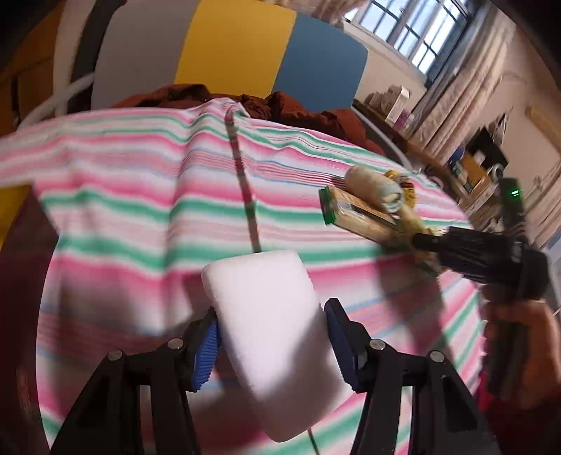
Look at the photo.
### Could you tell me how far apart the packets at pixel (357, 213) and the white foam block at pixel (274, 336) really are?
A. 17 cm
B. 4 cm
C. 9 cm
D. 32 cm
A

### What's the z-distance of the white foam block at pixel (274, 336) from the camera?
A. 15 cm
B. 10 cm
B

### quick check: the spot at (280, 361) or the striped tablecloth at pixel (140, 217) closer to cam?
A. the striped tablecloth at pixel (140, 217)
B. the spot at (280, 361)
B

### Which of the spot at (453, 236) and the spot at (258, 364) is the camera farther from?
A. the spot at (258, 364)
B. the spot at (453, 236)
B

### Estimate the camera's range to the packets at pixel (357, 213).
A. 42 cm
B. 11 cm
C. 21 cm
C

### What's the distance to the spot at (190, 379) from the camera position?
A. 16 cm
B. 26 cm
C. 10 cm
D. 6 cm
D

